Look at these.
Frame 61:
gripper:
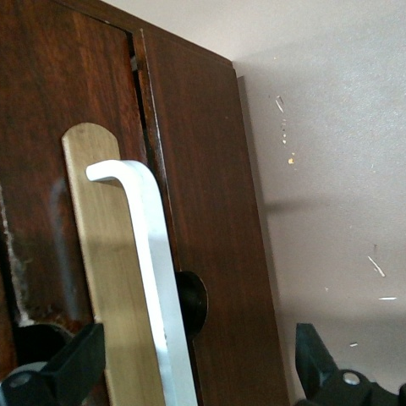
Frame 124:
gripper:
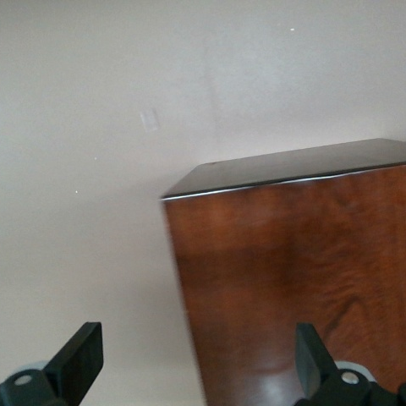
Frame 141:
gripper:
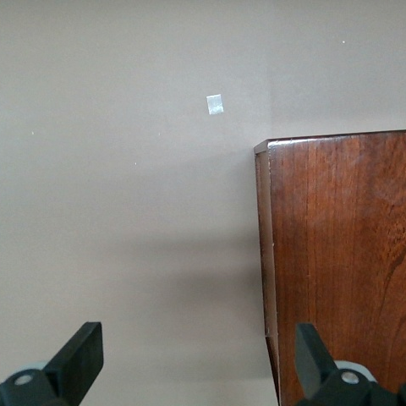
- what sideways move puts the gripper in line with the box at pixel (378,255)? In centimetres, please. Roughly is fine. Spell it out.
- right: eighteen centimetres
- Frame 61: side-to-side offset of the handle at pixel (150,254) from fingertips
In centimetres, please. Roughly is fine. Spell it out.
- left: two centimetres
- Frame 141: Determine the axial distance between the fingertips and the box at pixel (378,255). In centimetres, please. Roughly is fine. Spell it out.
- nineteen centimetres
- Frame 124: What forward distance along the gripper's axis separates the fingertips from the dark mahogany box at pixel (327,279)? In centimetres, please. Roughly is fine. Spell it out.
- thirteen centimetres
